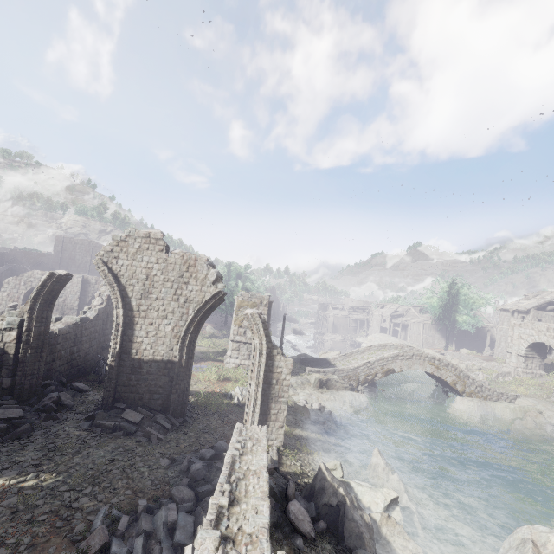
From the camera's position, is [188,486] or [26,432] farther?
[26,432]

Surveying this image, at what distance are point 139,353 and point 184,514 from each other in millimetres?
6748

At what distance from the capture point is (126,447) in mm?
9156

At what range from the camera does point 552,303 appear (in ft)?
129

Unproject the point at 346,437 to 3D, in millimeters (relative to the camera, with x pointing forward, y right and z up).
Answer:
(16688, 4198, -9674)

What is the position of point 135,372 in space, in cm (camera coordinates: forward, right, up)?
(1139, -582, -393)

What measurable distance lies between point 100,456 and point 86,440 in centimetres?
127

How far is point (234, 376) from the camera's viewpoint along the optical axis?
1883 cm

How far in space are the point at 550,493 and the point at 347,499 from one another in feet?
46.3

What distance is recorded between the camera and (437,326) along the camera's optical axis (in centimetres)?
5553

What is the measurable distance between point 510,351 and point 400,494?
1169 inches

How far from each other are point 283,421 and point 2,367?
1127cm

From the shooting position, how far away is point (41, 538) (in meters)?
5.51

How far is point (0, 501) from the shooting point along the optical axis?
20.5 ft

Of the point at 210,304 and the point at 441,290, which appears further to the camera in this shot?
the point at 441,290

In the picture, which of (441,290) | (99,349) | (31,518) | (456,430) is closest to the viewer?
(31,518)

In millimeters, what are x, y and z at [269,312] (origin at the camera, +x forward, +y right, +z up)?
(23031, -612, -2987)

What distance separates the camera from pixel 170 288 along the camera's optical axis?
11.6 meters

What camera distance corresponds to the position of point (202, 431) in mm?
11250

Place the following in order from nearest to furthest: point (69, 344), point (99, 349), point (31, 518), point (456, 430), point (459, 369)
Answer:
1. point (31, 518)
2. point (69, 344)
3. point (99, 349)
4. point (456, 430)
5. point (459, 369)

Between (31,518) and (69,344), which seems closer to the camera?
(31,518)

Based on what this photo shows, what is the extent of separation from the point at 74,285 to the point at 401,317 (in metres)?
66.7

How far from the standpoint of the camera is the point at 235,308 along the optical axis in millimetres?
23031
